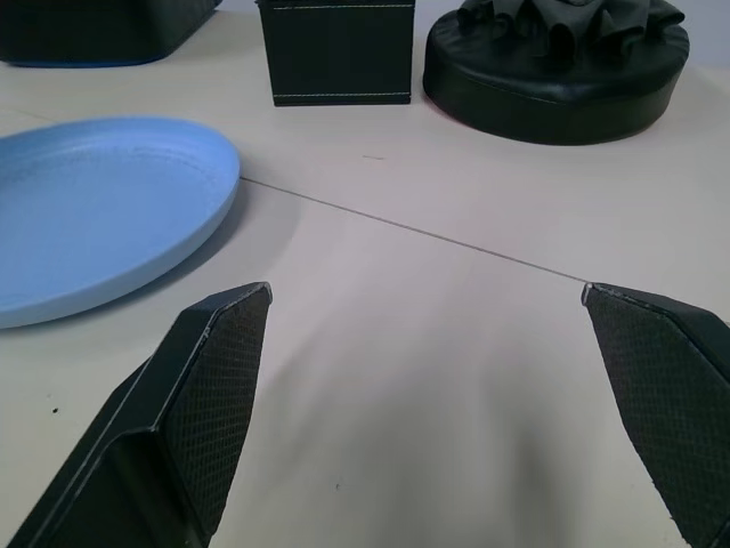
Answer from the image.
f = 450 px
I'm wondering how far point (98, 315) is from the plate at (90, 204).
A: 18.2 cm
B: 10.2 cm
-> B: 10.2 cm
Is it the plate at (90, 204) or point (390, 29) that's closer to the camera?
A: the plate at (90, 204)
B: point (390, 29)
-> A: the plate at (90, 204)
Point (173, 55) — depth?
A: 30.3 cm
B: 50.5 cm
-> B: 50.5 cm
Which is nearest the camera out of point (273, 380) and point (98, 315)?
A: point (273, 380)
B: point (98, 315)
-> A: point (273, 380)
